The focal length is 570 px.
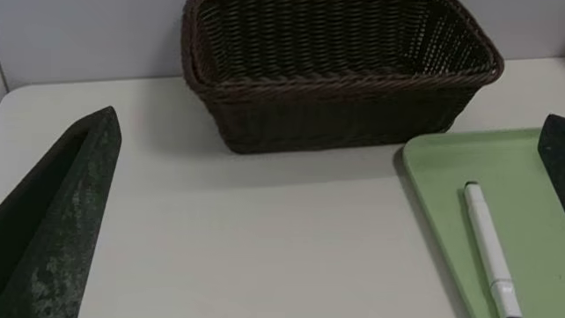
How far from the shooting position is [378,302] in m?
0.43

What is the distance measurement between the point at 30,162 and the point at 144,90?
160mm

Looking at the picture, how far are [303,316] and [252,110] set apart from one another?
18.9 cm

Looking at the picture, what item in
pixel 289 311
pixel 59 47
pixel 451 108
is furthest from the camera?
pixel 59 47

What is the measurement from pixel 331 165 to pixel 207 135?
136 millimetres

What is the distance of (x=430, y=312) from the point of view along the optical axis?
0.42 meters

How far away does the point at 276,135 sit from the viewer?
1.803 ft

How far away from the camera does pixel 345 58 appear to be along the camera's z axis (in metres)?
0.67

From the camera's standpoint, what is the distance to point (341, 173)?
1.787 ft

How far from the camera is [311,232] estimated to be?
485mm

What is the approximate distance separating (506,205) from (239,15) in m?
0.34

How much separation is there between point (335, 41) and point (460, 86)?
19.6 centimetres

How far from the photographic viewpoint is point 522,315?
400 millimetres

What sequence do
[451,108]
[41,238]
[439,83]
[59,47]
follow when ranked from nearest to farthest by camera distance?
1. [41,238]
2. [439,83]
3. [451,108]
4. [59,47]

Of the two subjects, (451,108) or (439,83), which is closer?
(439,83)

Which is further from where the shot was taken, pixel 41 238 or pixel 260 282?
pixel 260 282

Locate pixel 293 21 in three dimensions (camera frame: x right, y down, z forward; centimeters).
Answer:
(1.3, -15.5, 63.8)

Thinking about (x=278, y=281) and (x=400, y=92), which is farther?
(x=400, y=92)

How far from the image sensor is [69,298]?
0.09 m

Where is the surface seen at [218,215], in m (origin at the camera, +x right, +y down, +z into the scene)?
(-0.056, 0.049, 0.501)

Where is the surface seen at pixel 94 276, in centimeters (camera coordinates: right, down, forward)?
(-14.8, 9.2, 44.9)

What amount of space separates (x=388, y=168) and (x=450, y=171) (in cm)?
5.8

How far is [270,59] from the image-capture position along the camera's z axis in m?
0.66
